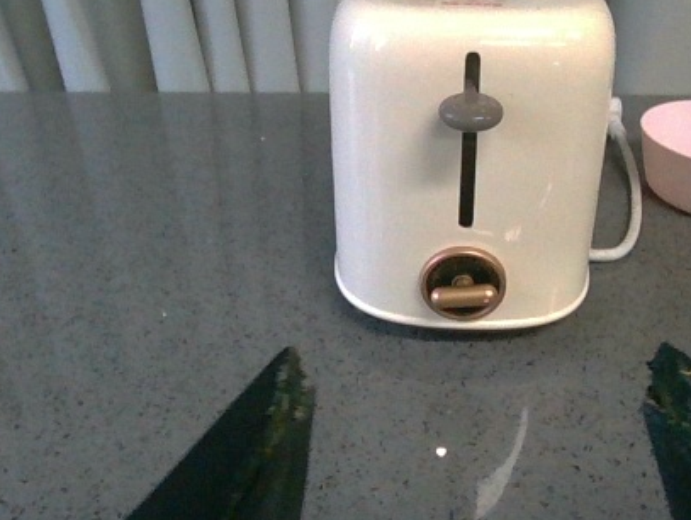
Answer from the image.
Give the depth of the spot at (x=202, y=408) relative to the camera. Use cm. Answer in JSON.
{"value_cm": 31.5}
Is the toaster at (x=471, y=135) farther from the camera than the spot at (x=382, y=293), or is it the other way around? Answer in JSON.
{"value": "spot at (x=382, y=293)"}
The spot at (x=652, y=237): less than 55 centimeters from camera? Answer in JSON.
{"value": true}
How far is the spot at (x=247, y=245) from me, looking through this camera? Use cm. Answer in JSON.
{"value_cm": 42.6}
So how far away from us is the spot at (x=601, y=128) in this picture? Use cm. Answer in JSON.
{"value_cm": 28.2}
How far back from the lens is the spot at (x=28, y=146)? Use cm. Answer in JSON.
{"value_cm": 56.6}
